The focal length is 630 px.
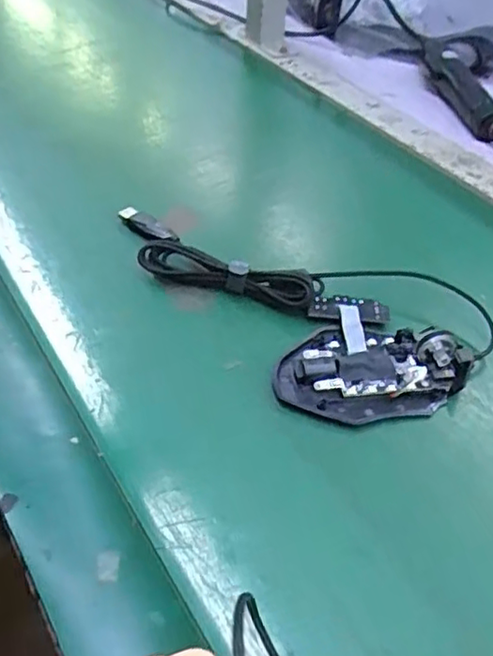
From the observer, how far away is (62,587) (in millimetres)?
280

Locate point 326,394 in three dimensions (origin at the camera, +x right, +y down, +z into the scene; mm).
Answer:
(46, 38, 362)

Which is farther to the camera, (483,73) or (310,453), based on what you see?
(483,73)

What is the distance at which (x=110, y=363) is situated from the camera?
0.380 meters

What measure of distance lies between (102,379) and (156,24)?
0.746 meters

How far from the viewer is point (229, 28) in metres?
0.828

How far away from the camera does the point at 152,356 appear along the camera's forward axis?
386 mm

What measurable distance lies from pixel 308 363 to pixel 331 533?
0.099 m

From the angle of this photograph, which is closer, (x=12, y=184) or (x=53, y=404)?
(x=53, y=404)

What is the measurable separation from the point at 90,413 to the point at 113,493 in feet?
0.182

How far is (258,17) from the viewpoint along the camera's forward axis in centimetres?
75.9

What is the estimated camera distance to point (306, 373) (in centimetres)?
36.6

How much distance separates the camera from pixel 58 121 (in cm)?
76.3

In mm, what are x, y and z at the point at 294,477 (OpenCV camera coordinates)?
(25, 79, 334)

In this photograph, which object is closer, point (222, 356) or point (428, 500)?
point (428, 500)

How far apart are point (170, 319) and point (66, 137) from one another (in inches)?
18.82

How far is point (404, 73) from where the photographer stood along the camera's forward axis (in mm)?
735

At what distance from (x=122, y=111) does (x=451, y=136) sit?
40.6 centimetres

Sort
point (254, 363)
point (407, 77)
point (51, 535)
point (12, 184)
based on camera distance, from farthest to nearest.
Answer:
point (12, 184)
point (407, 77)
point (254, 363)
point (51, 535)

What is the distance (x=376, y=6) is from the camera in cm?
87.2

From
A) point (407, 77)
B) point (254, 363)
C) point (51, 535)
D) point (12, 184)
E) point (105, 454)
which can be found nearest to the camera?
point (51, 535)

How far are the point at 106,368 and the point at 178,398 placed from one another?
49 millimetres

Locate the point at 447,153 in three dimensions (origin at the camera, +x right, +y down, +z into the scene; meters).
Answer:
(0.194, -0.169, 0.605)
